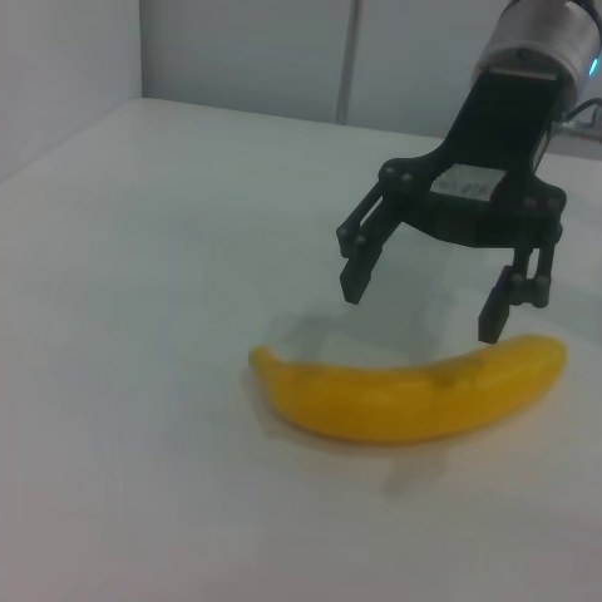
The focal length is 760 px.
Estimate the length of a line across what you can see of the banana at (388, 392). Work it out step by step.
Actual size ≈ 16.5 cm
Opposite edges: (266, 398), (553, 386)
Size in pixels = sqrt((553 - 266)^2 + (398 - 386)^2) = 287 px
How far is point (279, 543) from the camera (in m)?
0.338
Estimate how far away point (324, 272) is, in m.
0.543
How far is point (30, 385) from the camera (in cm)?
42.2
